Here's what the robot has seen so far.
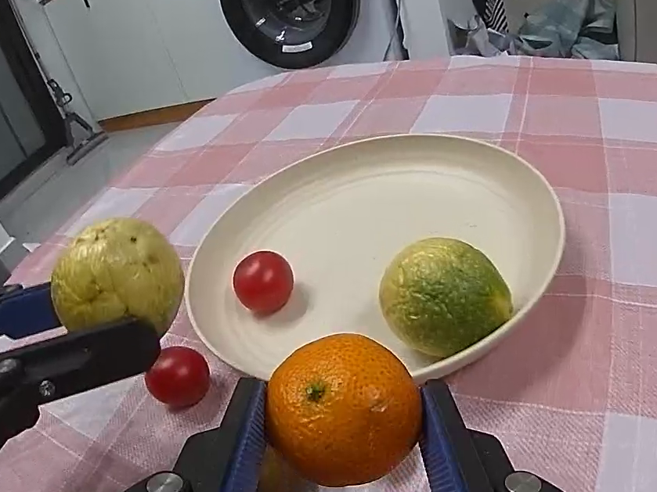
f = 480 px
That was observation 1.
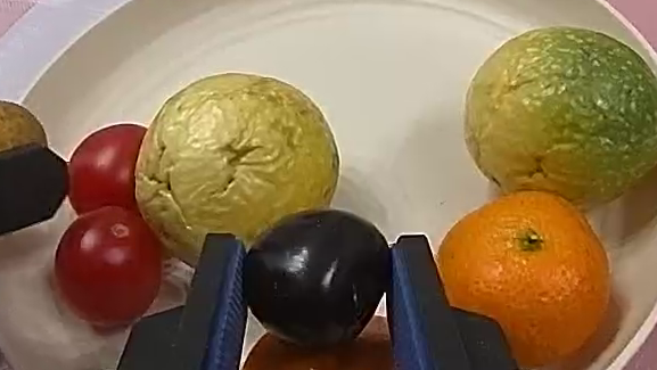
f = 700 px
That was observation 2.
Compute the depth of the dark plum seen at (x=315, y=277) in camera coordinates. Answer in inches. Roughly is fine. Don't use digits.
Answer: Four inches
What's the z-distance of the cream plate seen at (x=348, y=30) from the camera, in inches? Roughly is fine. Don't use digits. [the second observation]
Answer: Ten inches
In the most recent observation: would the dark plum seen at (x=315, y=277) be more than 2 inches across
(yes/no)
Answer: No
